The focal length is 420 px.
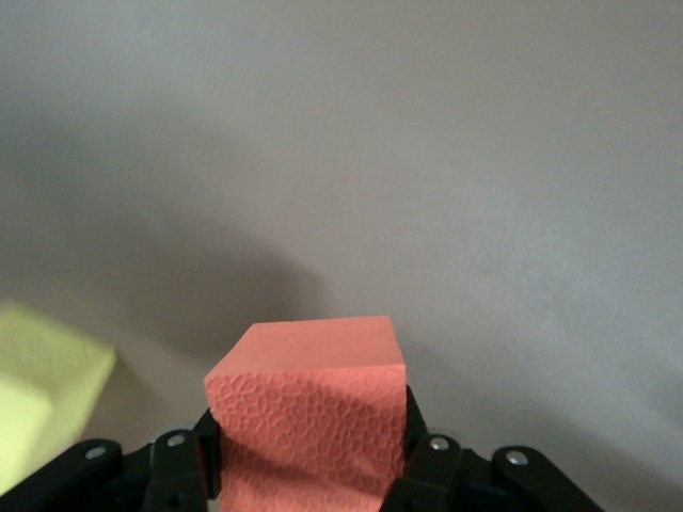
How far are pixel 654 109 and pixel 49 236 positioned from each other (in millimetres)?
359

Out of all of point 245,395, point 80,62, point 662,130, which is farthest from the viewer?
point 662,130

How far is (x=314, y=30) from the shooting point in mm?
223

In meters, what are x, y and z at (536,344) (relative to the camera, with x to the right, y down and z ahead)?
(0.122, 0.054, 0.263)

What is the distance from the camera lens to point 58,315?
0.783 ft

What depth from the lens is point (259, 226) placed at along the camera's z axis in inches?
9.38

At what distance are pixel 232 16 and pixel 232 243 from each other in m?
0.122

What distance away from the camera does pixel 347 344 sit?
13.7cm

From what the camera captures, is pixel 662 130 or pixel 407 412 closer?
pixel 407 412

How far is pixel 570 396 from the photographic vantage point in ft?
0.889

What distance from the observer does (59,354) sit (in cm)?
22.3

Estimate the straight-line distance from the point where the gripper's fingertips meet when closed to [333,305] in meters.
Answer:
0.092

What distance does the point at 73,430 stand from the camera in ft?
0.734

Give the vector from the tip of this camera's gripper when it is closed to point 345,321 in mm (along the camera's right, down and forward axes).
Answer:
(10, -38, 0)

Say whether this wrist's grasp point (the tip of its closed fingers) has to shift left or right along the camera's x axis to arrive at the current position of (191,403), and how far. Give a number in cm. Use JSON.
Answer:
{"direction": "left", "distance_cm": 8.4}

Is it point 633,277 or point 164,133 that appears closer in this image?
point 164,133

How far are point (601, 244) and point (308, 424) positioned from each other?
22.5 cm

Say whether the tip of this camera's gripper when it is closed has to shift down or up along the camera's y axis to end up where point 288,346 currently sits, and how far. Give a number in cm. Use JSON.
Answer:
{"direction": "up", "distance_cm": 3.4}

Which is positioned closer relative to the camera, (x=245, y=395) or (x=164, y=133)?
(x=245, y=395)

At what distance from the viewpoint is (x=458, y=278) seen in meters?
0.252

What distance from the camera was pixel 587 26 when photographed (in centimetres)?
23.3

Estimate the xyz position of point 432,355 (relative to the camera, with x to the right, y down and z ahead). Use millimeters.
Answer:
(55, 60, 259)

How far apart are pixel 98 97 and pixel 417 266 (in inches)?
7.90

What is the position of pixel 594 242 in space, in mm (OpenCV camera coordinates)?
(155, -11, 255)

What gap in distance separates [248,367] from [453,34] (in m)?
0.210

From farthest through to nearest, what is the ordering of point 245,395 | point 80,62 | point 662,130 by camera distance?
point 662,130, point 80,62, point 245,395

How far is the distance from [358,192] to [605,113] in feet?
0.505
